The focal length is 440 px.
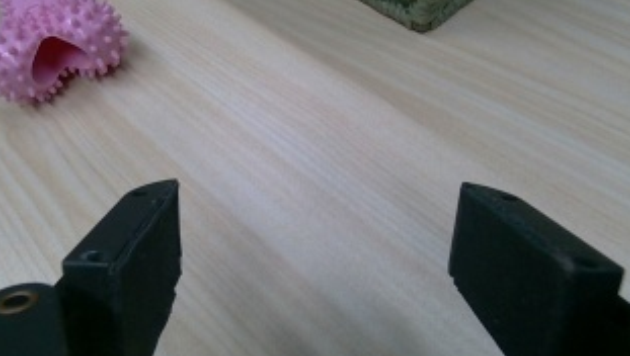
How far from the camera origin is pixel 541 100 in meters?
0.17

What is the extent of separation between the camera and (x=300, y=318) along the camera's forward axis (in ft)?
0.43

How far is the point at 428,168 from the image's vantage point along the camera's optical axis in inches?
6.21

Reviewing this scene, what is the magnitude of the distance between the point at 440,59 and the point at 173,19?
0.12m

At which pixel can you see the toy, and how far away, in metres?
(39, 17), 0.166 metres

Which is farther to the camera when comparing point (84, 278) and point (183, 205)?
point (183, 205)

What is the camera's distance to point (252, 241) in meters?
0.14

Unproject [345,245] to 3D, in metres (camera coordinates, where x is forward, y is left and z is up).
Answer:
(0.142, -0.009, -0.022)

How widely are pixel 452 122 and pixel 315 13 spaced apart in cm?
8.4

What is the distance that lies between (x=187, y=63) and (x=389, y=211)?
10.9 centimetres

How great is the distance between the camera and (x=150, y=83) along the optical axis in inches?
7.19

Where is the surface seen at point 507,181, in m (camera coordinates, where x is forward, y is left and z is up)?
(0.155, -0.064, -0.001)

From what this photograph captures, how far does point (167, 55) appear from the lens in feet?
0.63

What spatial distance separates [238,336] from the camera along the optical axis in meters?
0.13

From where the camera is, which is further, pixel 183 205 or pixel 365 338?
pixel 183 205

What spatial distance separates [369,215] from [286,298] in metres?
0.04

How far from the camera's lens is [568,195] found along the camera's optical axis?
15.2 centimetres
